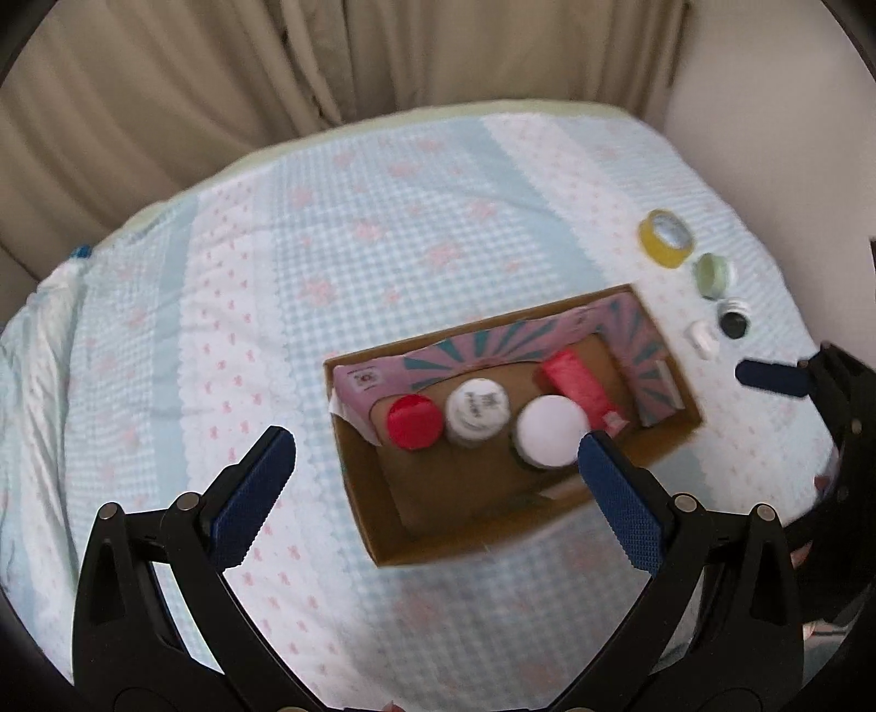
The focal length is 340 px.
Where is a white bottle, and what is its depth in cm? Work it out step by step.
Location: (476, 408)
Endpoints: (445, 428), (506, 394)
Size in the image = sqrt((506 - 445)**2 + (428 - 394)**2) = 70 px
True size ~ 5.3 cm
Distance from the camera = focal length * true size / size in the image = 340 * 5.3 / 70 = 25.7 cm
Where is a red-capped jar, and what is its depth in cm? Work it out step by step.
Location: (414, 421)
Endpoints: (409, 395), (420, 450)
Size in the image = sqrt((420 - 409)**2 + (450 - 395)**2) = 56 px
True size ~ 5.1 cm
Distance from the camera = focal length * true size / size in the image = 340 * 5.1 / 56 = 31.0 cm
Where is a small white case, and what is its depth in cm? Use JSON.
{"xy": [704, 337], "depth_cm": 36.4}
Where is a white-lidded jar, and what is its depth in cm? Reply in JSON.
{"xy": [552, 430], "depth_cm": 28.4}
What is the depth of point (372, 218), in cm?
46.3
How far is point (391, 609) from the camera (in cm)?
24.3
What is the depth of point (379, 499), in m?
0.262
